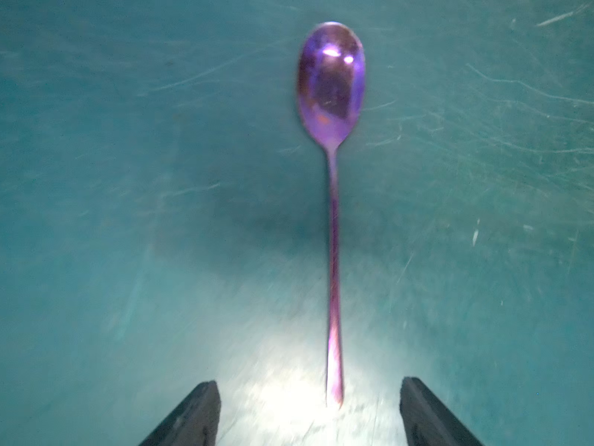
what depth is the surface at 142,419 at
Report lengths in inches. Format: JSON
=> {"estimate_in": 6.2}
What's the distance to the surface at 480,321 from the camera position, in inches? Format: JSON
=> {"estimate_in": 6.3}
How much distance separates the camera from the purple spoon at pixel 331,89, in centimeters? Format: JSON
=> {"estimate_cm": 15.2}
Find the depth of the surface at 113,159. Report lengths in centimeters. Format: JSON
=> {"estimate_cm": 15.6}
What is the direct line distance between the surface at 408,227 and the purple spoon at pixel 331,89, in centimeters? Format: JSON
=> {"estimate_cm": 9.4}
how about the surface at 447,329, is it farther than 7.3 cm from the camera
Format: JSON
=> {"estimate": true}
